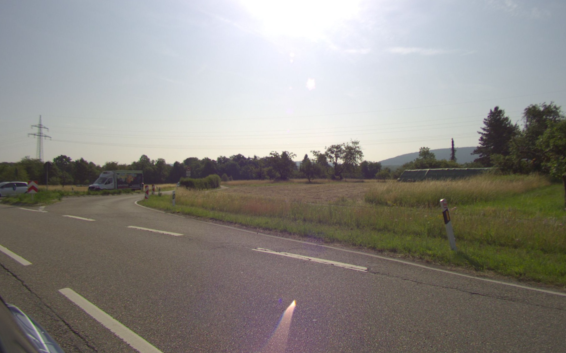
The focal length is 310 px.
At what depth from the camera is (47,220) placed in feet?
39.4

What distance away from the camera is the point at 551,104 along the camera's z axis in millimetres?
31120

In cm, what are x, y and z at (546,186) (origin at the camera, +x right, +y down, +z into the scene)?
(2128, 75, 2520)

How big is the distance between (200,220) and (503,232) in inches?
387

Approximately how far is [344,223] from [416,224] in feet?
6.86

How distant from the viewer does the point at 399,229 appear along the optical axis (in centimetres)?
846

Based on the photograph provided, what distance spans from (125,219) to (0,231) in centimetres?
369

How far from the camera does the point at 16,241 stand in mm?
7705

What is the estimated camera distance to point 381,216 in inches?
411

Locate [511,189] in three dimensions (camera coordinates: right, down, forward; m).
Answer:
(15.64, 0.87, 21.35)

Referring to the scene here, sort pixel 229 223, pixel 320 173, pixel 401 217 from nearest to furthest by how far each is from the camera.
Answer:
1. pixel 401 217
2. pixel 229 223
3. pixel 320 173

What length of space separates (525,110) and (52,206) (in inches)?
1687

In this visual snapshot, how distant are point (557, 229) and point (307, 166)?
193ft

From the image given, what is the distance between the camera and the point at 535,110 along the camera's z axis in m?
31.8

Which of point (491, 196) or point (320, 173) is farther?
point (320, 173)

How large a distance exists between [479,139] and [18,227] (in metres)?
91.1

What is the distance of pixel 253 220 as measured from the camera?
1077 centimetres

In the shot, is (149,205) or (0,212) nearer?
(0,212)

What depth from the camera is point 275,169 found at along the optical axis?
71.4 meters

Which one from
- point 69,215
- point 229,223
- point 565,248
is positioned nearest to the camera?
point 565,248

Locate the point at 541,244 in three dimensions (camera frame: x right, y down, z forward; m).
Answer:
(5.22, 1.33, 6.29)

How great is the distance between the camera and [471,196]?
1748cm
